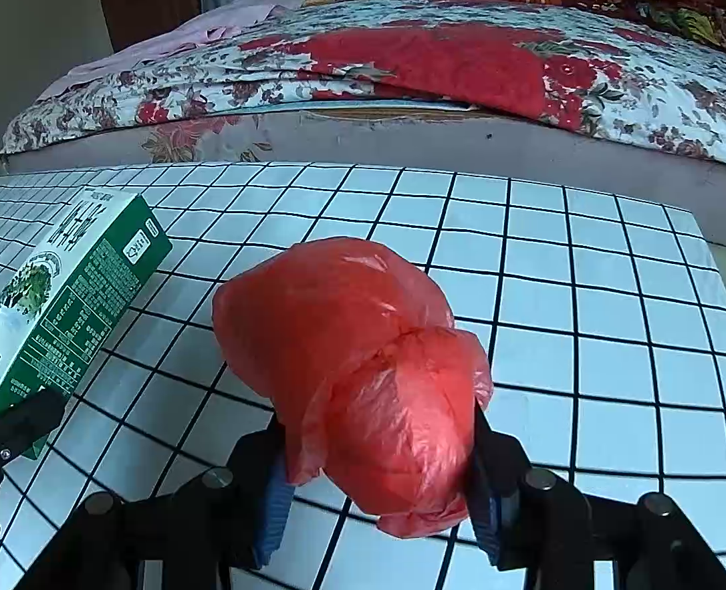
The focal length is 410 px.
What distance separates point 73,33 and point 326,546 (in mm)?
3082

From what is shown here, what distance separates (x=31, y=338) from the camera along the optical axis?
124 millimetres

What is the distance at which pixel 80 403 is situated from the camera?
0.675 feet

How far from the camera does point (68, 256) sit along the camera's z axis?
0.144 meters

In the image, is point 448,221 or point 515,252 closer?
point 515,252

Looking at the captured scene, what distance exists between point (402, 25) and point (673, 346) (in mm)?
492

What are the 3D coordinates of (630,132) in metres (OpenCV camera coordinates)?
(0.239, -0.147, 0.291)

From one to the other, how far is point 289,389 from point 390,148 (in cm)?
33.5

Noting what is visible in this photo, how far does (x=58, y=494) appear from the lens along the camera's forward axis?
162 mm

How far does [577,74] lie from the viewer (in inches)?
12.24

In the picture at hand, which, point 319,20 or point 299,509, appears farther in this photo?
point 319,20

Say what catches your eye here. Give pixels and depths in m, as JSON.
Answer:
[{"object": "carton", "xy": [64, 297], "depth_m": 0.137}, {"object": "tablecloth", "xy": [606, 370], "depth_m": 0.179}, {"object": "crumpled red plastic bag", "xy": [365, 370], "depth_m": 0.100}]

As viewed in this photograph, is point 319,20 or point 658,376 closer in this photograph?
point 658,376

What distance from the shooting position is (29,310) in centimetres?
13.1

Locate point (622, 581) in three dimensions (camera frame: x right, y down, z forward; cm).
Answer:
(5.1, 5.7, 5.4)

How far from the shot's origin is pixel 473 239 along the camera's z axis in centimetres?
26.2

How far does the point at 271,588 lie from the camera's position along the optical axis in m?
0.130

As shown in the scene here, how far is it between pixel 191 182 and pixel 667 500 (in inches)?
16.93
